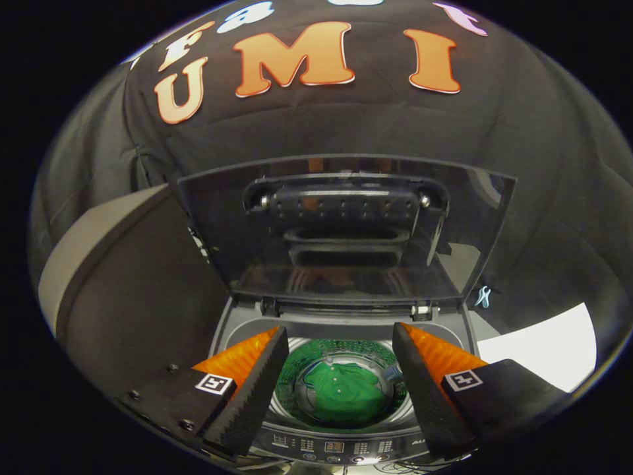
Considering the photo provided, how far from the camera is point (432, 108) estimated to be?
448mm

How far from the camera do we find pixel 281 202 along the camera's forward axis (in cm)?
20.6

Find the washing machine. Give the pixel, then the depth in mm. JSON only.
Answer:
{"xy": [229, 330], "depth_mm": 282}

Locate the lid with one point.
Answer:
(341, 223)

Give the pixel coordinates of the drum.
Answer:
[292,369]

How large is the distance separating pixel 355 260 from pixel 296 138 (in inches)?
21.84

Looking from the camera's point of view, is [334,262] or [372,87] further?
[372,87]

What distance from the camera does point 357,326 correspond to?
0.918 ft

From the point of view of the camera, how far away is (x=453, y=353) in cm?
8.7

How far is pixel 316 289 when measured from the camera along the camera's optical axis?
0.281 metres

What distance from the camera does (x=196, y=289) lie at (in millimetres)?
294

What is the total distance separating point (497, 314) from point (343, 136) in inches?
45.77

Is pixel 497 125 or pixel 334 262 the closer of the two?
pixel 334 262

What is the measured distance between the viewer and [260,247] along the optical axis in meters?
0.251

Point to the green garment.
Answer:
(341,390)

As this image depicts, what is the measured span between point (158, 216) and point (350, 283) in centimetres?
27.2

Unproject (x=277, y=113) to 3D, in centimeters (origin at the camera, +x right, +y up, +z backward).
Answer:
(-13.5, 44.4, -56.7)

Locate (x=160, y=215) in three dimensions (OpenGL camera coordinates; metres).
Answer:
(-0.207, 0.035, -0.229)

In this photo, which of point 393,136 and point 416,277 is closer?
point 416,277

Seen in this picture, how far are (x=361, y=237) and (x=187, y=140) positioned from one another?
0.889 m

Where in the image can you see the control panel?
(335, 446)

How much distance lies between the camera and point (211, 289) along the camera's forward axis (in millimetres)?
326
